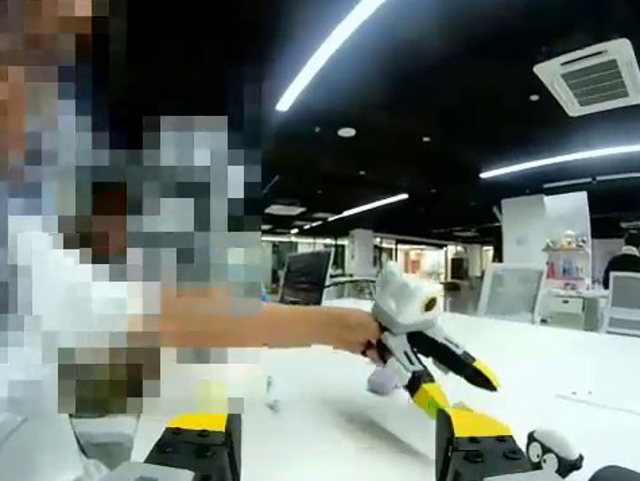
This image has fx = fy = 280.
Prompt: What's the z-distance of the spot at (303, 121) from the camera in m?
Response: 3.2 meters

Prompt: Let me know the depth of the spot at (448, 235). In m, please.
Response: 5.1 meters

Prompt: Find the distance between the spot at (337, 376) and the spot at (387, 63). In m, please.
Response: 2.5 meters

